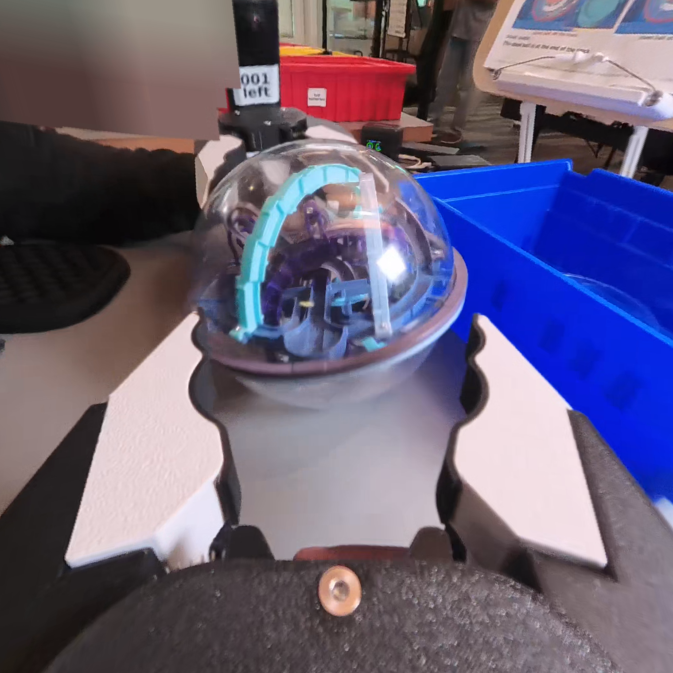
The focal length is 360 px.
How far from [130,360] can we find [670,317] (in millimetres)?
462

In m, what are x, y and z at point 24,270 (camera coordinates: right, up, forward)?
(-0.290, 0.061, 0.340)

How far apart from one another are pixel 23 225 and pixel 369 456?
41.7cm

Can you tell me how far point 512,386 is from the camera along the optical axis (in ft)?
0.30

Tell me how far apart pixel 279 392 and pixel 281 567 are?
104mm

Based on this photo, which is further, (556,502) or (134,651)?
(556,502)

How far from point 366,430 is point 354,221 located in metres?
0.14

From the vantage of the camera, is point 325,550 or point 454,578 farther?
point 325,550

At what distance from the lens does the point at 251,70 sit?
29.3cm

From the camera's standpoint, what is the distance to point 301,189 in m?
0.15

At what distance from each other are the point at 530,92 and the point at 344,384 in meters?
0.46

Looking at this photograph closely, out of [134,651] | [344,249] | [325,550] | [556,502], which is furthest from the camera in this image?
[325,550]

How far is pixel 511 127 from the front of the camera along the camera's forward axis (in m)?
4.49

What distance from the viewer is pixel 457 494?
0.07 metres

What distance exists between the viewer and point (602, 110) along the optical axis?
36.1cm

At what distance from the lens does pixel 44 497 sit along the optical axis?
6.6 centimetres

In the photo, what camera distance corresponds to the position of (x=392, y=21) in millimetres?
2155

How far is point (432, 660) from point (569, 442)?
5.3 cm

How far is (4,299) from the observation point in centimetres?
30.4

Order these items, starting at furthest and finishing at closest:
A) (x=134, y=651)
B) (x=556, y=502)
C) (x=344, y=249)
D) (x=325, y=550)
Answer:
(x=325, y=550)
(x=344, y=249)
(x=556, y=502)
(x=134, y=651)

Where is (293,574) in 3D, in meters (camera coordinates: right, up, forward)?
(-0.006, -0.034, 0.051)

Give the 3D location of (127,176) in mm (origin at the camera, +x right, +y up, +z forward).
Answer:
(-221, 170, 387)
